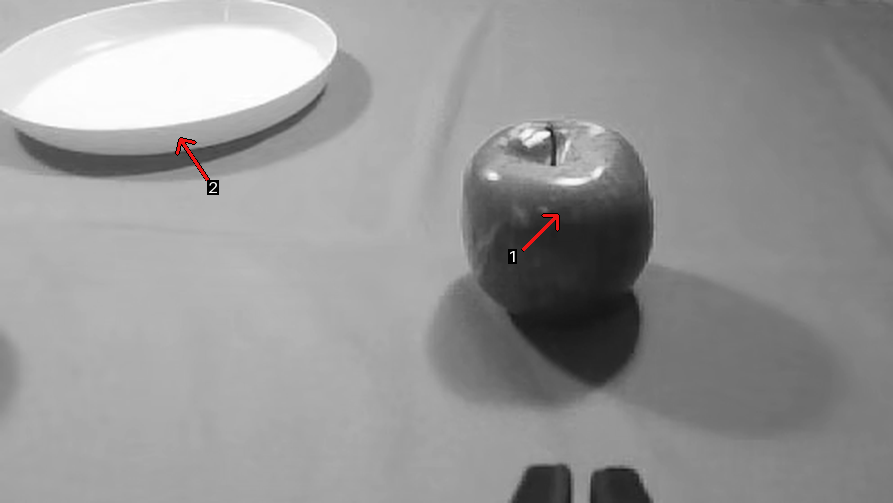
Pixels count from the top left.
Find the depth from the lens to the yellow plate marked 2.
46.4 centimeters
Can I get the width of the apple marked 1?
6.1 centimeters
